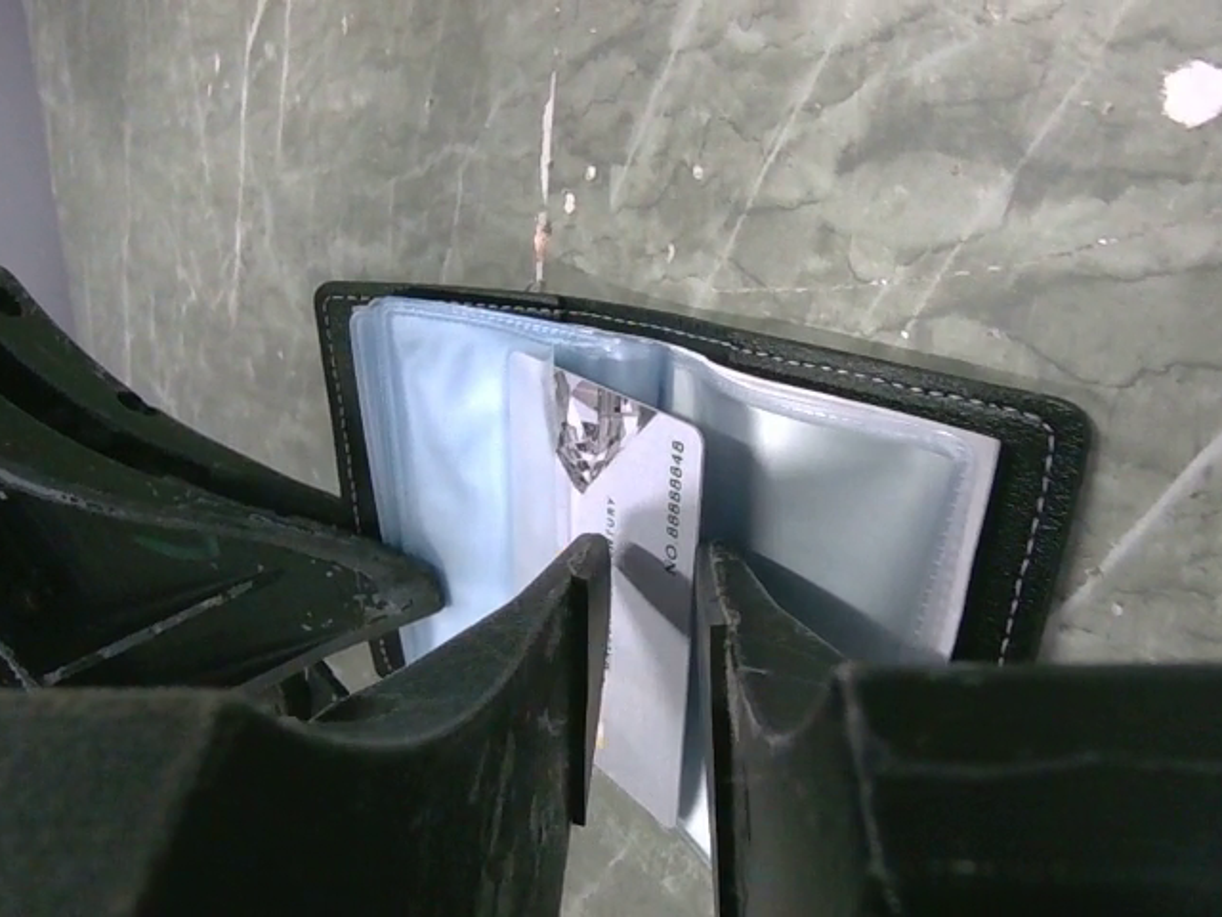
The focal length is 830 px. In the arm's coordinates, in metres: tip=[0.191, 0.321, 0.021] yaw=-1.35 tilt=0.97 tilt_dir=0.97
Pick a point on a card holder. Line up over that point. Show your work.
Card holder: at (1037, 428)
Spot straight below the gripper: (658, 556)
Gap right in the image ≈ 0.061 m
Gap up in the image ≈ 0.030 m
Image right, in the arm's axes = (cos(yaw), sin(yaw)) = (cos(-1.35), sin(-1.35)) = (0.219, -0.976)
Image up, in the arm's axes = (-sin(yaw), cos(yaw)) = (0.976, 0.219)
Move = gap right * image right + gap up * image up = 0.061 * (0.219, -0.976) + 0.030 * (0.976, 0.219) = (0.043, -0.053) m
New position = tip + move = (0.191, 0.321) + (0.043, -0.053) = (0.234, 0.268) m
Distance to move = sqrt(0.043^2 + (-0.053)^2) = 0.068 m
Lined up before moving (within 0.02 m)? 0.068 >= 0.02, so no
